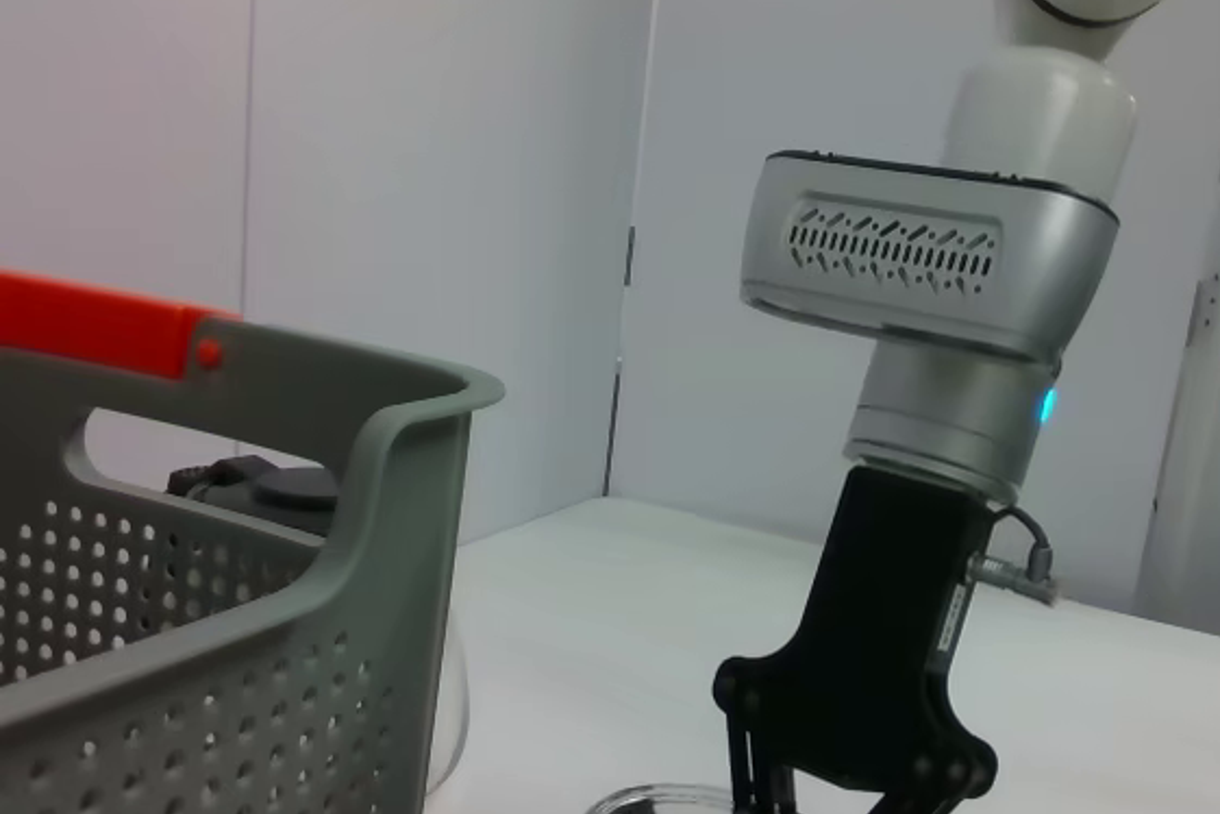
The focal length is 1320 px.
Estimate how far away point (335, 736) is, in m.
0.31
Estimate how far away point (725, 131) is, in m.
0.95
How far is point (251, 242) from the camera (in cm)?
63.7
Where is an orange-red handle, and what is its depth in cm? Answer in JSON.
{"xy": [51, 316], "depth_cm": 43.8}
